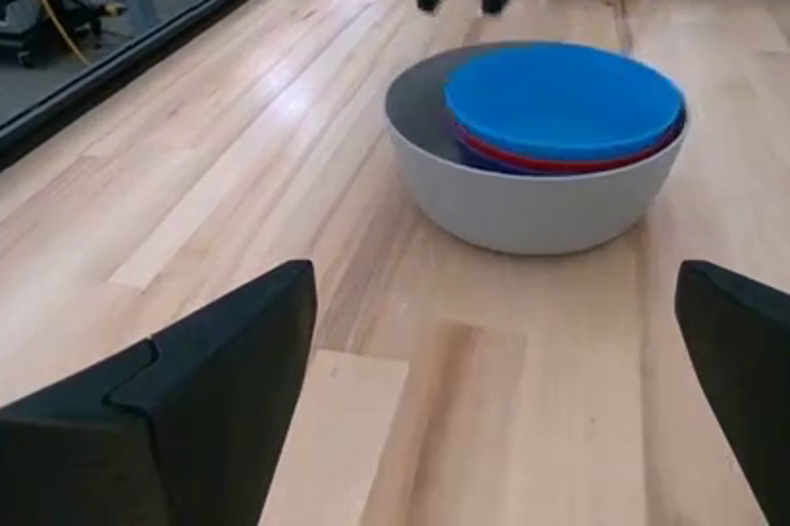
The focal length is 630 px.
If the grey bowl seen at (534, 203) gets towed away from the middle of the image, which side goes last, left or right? Left
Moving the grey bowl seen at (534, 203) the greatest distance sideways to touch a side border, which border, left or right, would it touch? Left
